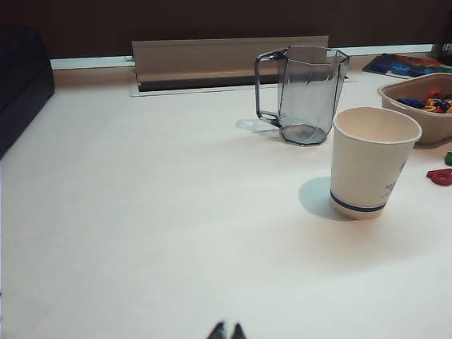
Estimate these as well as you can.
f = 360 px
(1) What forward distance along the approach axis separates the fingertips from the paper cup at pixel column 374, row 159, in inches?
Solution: roughly 8.1in
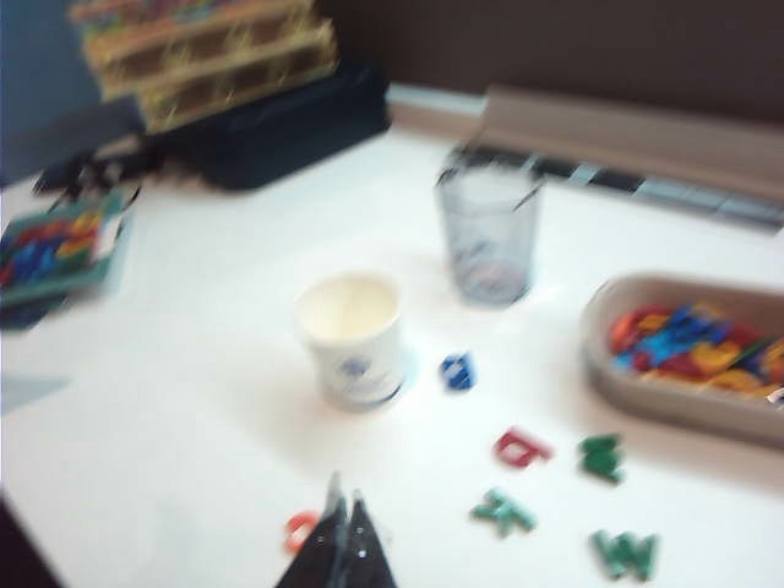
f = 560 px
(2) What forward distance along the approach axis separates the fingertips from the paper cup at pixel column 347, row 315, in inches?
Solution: roughly 10.7in
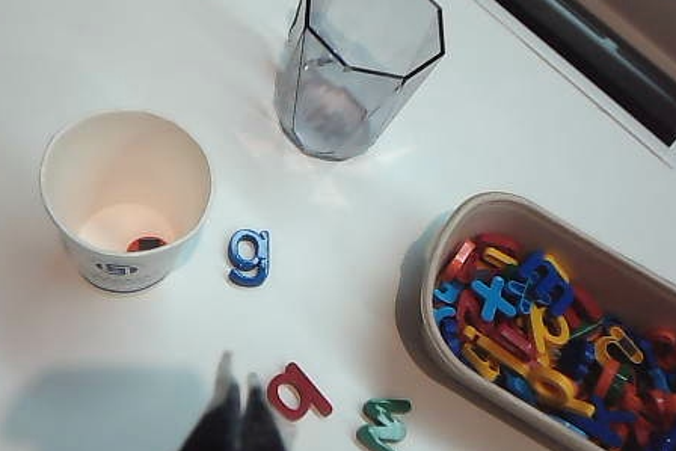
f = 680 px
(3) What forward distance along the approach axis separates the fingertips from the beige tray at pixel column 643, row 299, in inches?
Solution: roughly 8.9in
